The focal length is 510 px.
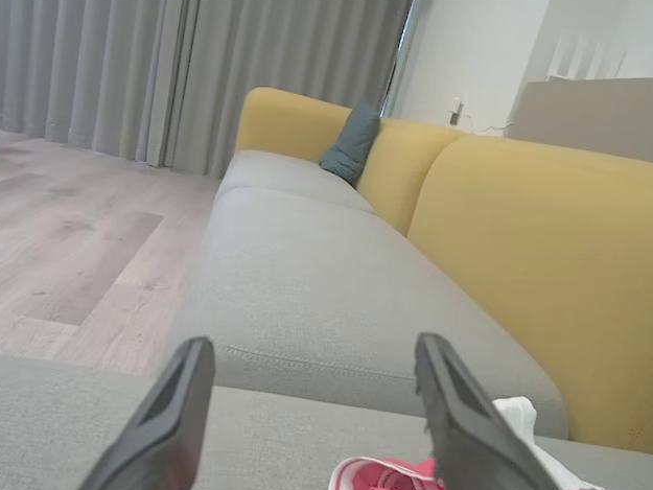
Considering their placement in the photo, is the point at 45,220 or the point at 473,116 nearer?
the point at 45,220

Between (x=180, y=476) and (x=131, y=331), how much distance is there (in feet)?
4.14

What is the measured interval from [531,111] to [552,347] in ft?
3.90

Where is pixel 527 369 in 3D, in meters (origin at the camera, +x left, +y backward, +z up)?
(-0.295, -0.740, -0.183)

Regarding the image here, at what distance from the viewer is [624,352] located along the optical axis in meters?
0.69

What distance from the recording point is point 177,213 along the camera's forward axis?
245.8 centimetres

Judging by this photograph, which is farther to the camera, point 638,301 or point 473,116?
point 473,116

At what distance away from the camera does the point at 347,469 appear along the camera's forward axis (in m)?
0.30

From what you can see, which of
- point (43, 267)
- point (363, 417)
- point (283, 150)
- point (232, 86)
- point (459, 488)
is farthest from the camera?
point (232, 86)

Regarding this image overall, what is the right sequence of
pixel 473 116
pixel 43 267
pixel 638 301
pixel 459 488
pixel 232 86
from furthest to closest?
pixel 232 86 > pixel 473 116 > pixel 43 267 > pixel 638 301 > pixel 459 488

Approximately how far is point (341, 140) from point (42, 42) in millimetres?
2190

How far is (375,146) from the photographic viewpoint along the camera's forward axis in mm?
2352

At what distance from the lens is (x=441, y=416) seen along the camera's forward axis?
0.08 metres

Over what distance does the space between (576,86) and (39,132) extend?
3.29m

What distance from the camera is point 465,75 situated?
7.828ft

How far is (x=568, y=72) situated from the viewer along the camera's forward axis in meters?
1.78

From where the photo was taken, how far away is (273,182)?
5.723 feet

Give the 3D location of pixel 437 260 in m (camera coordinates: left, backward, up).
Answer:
(-0.300, -1.399, -0.045)

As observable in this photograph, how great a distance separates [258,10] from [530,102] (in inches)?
90.39

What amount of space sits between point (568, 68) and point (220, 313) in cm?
162.8

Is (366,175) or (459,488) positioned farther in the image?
(366,175)

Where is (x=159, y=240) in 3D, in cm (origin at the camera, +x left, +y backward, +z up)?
(65.5, -200.1, 1.5)

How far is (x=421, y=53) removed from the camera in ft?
10.23
